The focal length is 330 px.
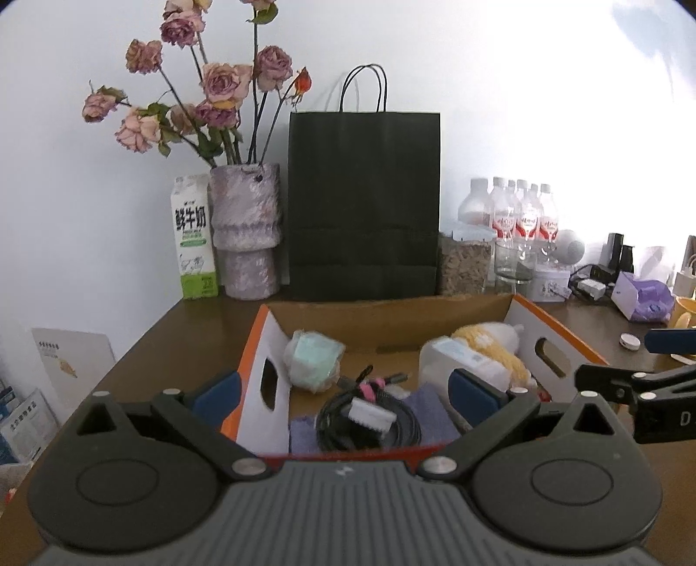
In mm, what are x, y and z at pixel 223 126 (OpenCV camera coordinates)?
(-180, -244, 414)

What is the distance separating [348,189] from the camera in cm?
51.1

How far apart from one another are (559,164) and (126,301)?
1098 millimetres

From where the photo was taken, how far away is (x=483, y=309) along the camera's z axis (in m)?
0.399

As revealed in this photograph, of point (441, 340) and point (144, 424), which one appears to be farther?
point (441, 340)

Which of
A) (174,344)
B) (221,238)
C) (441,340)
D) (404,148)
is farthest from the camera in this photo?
(221,238)

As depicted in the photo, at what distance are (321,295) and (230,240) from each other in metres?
0.183

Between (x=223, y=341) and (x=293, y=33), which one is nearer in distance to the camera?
(x=223, y=341)

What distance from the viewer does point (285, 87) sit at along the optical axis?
0.516 metres

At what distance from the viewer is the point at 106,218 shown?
618mm

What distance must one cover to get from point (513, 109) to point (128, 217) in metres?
0.892

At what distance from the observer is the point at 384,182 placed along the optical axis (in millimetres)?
504

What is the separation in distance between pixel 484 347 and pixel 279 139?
51.2 centimetres

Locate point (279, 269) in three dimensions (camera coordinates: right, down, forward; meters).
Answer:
(-0.126, -0.042, 0.611)

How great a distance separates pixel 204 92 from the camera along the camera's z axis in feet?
1.174

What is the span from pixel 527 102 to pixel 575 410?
2.379 feet

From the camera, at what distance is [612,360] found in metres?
0.343

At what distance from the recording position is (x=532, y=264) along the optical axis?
0.567 meters

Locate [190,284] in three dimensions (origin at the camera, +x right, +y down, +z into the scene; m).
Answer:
(-0.295, -0.014, 0.571)

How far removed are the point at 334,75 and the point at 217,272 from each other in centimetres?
44.8

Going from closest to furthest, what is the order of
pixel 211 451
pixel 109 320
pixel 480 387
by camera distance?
pixel 211 451 → pixel 480 387 → pixel 109 320

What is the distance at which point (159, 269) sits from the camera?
66.5cm

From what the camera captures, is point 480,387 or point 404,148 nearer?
point 480,387
